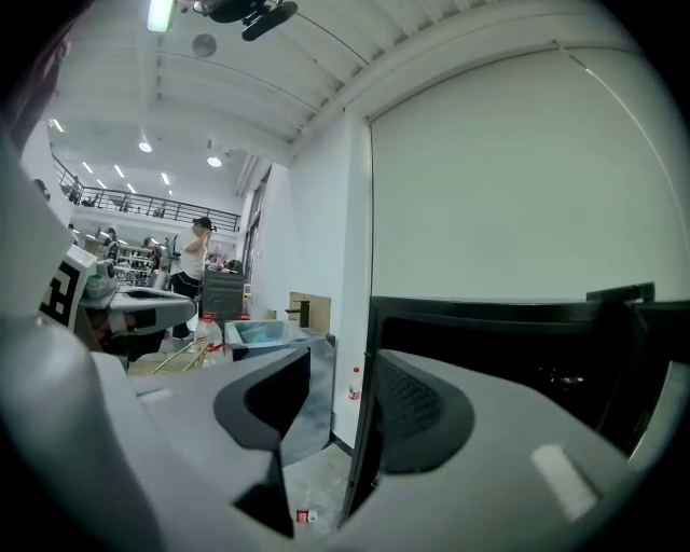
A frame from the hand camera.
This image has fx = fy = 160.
Can you tell how far the spot at pixel 316,287 is from the camera? Answer in metres. Return JSON. Answer: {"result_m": 1.26}
Tell me how far into the scene the spot at pixel 404,304 sits, measured from the camera. Answer in metres. Return JSON. Answer: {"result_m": 0.25}
Which of these is closer to the viewer: the spot at pixel 268,311 or the spot at pixel 372,197? Return JSON. Answer: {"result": "spot at pixel 372,197"}
From where this photo was taken, how far away is the spot at pixel 222,309? Answer in metres. Return JSON. Answer: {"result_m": 1.73}
I'd like to know the distance between the spot at pixel 268,311 and the spot at pixel 222,309. Answer in metres. Return JSON. Answer: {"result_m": 0.60}
In this picture, how far from the camera is the spot at pixel 473,209? Answer in metres. Return JSON. Answer: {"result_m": 0.68}
How much distance lies between the spot at pixel 372,197 and the spot at pixel 316,287, point to point? Answer in metres. Return JSON. Answer: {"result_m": 0.85}
Please tell me the depth of the spot at pixel 395,180 as seen from the camera. Answer in metres. Return JSON. Answer: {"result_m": 1.09}
